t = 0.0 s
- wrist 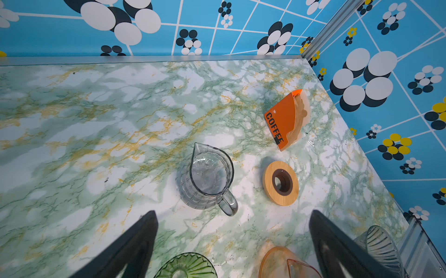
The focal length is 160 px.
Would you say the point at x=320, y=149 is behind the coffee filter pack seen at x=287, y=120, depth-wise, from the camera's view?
Yes
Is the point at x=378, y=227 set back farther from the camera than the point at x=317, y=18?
No
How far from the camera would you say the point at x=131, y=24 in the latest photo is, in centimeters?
36.0
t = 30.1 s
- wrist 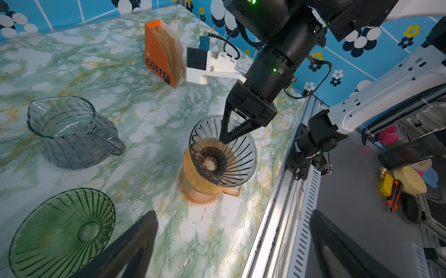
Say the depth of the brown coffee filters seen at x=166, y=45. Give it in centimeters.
40.5
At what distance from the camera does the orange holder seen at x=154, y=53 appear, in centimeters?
41.6
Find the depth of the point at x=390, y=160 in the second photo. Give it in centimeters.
61.1
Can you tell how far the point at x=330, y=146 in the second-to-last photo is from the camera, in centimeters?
54.4
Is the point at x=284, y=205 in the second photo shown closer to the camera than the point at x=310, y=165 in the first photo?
Yes
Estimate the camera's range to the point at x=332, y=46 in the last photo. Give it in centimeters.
58.1
